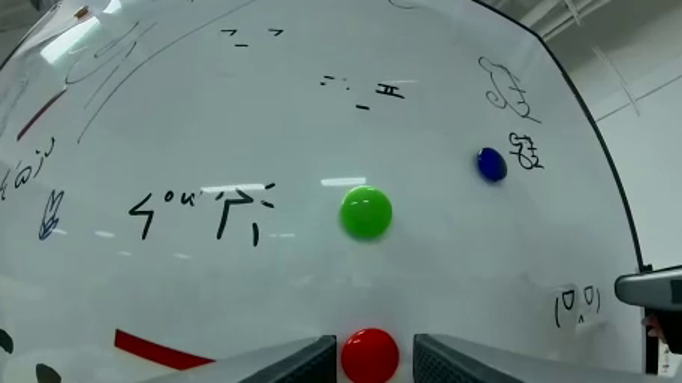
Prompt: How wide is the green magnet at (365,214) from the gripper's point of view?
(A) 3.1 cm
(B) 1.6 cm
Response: A

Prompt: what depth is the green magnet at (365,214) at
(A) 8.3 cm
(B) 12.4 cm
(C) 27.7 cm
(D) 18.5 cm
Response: B

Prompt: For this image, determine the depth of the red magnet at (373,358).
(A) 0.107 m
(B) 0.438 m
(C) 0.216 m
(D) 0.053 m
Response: A

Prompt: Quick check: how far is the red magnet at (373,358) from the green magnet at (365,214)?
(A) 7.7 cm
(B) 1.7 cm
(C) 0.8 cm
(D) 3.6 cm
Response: A

